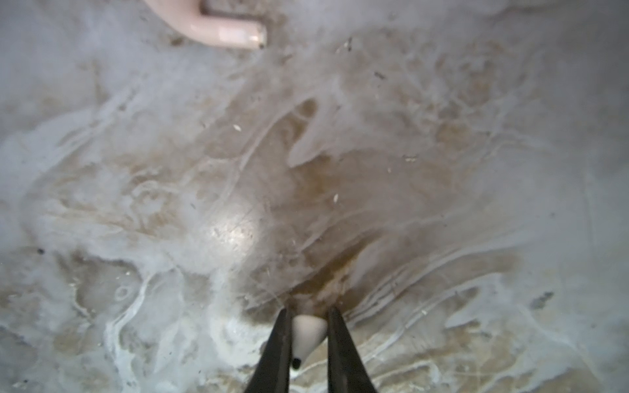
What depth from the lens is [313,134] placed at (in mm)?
73

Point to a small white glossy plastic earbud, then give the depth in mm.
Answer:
[306, 335], 92 mm

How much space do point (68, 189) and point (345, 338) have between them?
0.366 feet

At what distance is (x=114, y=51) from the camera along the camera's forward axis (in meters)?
0.067

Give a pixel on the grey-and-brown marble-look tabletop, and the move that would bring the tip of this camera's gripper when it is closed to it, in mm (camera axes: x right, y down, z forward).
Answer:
(442, 170), offset (47, -58, -19)

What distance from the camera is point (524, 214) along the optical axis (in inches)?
3.14

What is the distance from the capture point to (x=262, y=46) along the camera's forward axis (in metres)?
0.064

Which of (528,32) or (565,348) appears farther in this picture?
(565,348)

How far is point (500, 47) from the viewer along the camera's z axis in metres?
0.064

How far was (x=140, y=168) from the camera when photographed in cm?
7.8

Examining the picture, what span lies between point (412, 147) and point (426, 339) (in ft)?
0.267

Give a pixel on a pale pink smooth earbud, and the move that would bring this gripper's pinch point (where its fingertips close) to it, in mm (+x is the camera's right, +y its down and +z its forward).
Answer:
(225, 30), offset (-22, -93, -34)

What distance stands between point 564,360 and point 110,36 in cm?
21.4

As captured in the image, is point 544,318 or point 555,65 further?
point 544,318

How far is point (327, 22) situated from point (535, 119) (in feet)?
0.234

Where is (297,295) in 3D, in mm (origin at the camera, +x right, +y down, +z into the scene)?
(-5, 40, 93)

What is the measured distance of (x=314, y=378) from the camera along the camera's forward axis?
108 millimetres

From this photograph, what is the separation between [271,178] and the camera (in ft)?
0.256

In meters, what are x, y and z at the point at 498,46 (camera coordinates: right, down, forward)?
(0.055, -0.040, 0.064)
